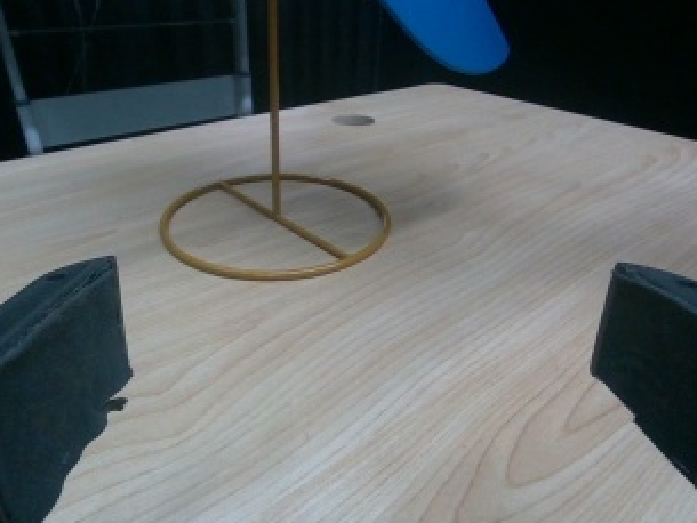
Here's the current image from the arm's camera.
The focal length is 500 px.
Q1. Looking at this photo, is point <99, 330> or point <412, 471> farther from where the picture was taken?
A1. point <412, 471>

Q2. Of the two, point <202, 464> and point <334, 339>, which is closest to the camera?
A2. point <202, 464>

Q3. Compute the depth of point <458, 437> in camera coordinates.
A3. 195 mm

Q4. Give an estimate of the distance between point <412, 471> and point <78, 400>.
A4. 137 mm

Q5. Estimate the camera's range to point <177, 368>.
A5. 218 mm

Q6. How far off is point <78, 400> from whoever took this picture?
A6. 73 mm

